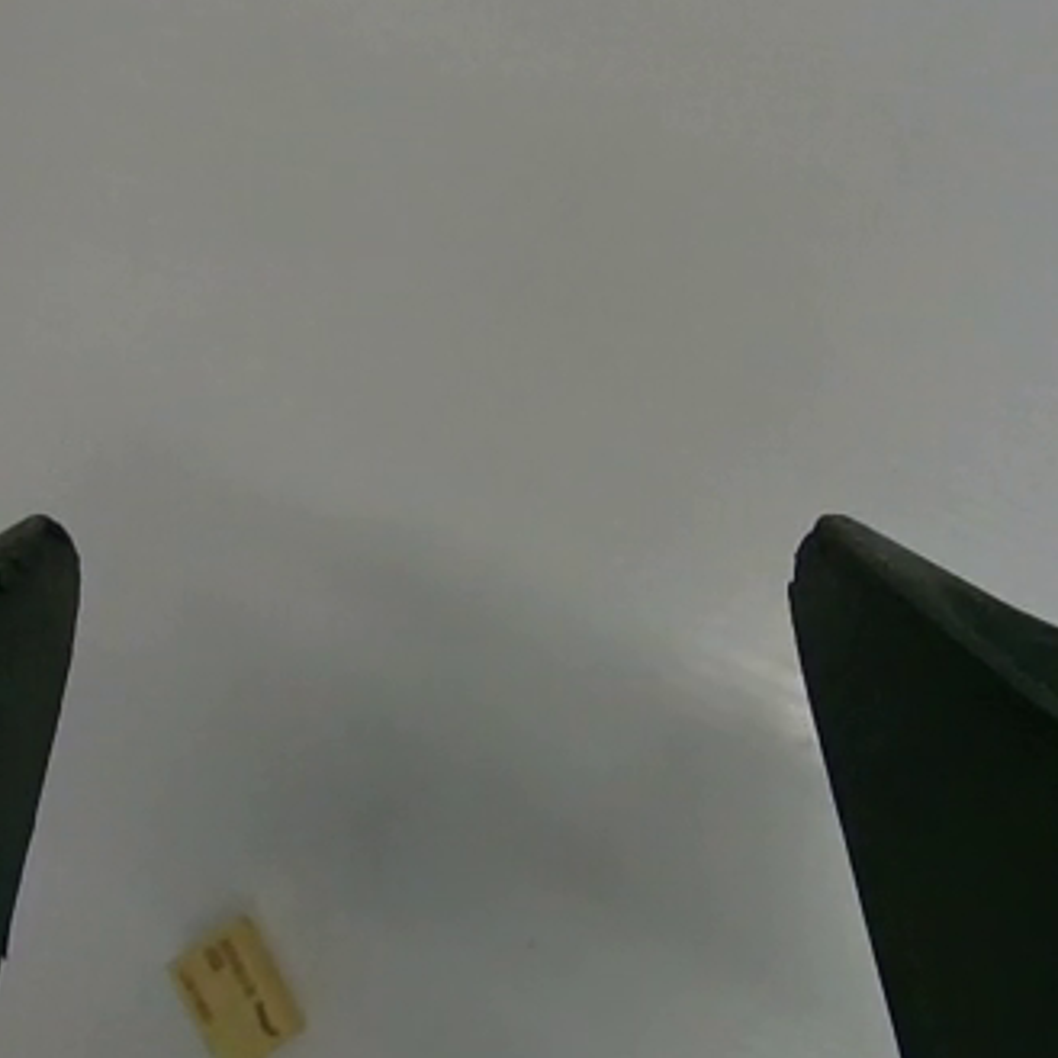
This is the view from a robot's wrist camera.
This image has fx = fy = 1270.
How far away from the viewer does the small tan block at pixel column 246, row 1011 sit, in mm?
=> Estimated at 311 millimeters.
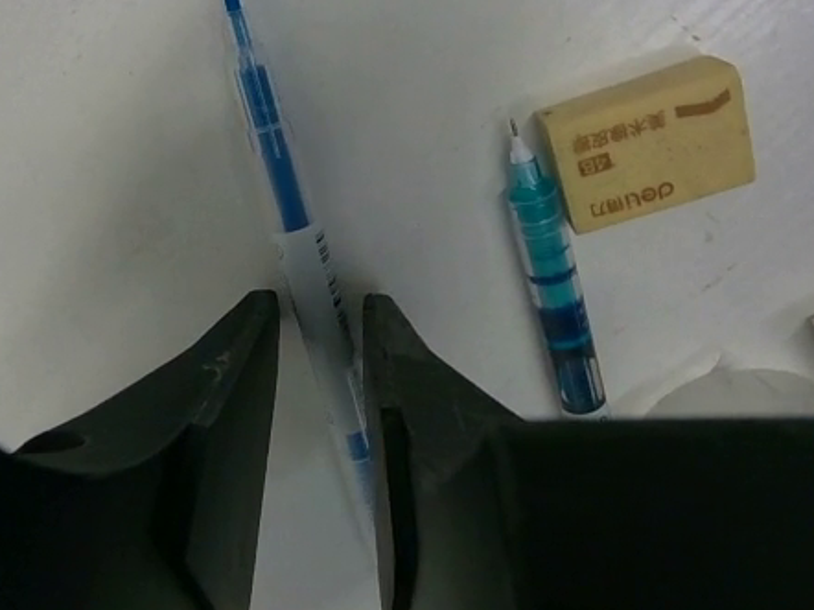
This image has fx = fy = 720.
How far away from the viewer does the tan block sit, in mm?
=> Estimated at 121 millimeters.
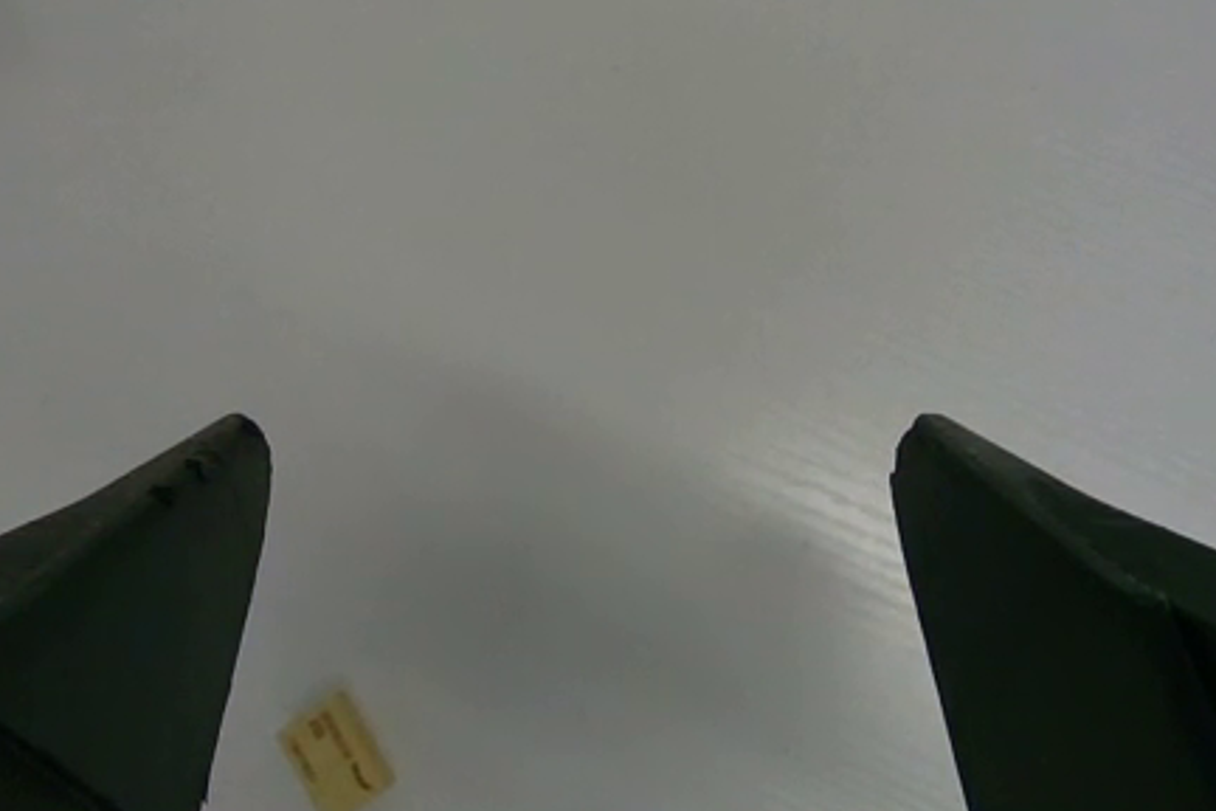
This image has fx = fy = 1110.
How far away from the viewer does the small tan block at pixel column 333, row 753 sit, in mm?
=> Estimated at 330 millimeters.
